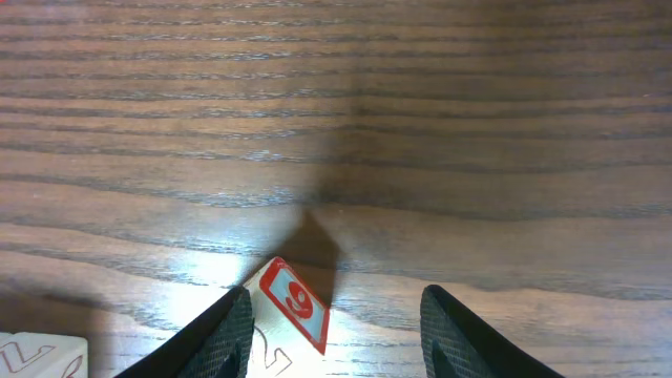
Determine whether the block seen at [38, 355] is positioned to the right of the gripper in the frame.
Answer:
No.
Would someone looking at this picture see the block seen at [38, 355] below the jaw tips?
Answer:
Yes.
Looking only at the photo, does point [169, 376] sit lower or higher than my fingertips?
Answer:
Lower.
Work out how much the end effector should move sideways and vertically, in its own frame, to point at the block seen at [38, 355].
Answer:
Left by 107 mm, down by 35 mm.
